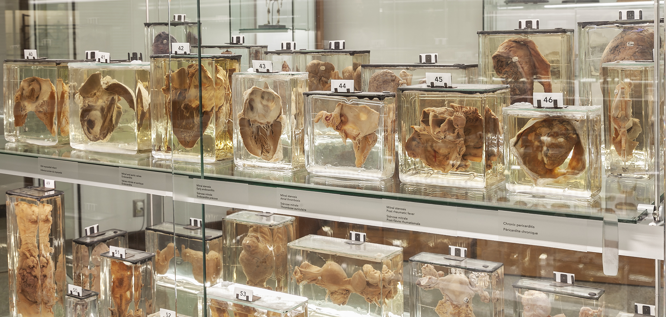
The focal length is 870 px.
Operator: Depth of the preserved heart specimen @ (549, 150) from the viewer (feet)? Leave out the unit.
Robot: 4.0
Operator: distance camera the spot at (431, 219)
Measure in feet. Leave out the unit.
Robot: 4.1
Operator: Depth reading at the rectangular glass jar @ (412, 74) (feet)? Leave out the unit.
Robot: 4.8
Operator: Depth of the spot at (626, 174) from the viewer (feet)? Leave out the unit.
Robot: 4.3
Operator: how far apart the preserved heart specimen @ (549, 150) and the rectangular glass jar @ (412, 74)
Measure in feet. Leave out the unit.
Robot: 1.1
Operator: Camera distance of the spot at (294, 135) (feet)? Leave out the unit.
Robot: 4.7
